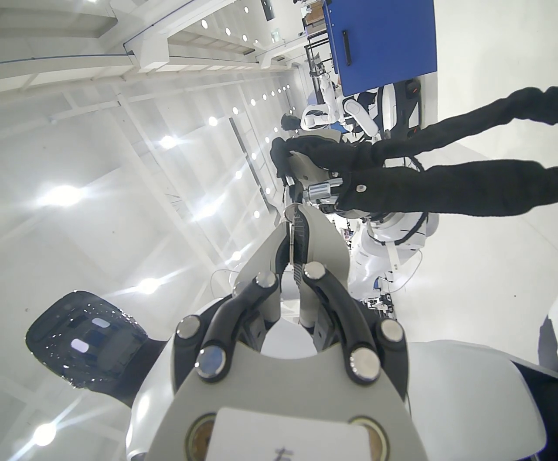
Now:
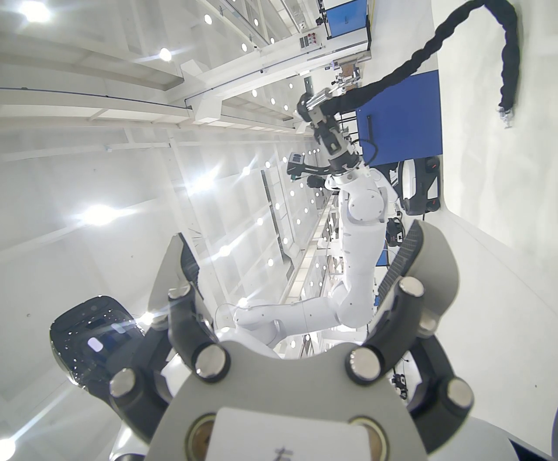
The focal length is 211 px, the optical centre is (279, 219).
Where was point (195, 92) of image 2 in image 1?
[133, 33]
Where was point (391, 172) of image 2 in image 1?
[370, 104]
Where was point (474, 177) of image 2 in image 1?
[475, 91]
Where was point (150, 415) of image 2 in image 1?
on the gripper
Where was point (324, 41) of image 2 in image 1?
out of view
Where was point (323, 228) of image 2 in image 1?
hidden
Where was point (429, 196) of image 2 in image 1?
[410, 125]
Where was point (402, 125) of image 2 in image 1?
[381, 42]
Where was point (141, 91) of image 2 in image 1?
[70, 43]
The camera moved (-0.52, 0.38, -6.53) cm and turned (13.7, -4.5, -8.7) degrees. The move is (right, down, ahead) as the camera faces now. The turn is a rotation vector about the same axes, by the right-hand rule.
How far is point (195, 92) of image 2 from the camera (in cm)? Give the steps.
Same point in image 1: (133, 33)
Lens distortion: too large to triangulate
Depth by eye ≈ 427.7 cm
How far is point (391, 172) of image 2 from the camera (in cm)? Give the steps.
Same point in image 1: (370, 104)
Lens distortion: small
Without the rotation = (370, 104) rotated by (-13.7, 4.5, 8.7) degrees = (393, 175)
Shift in y = 175 − 172 = 3 px, too small to triangulate
Depth by eye ≈ 221.7 cm
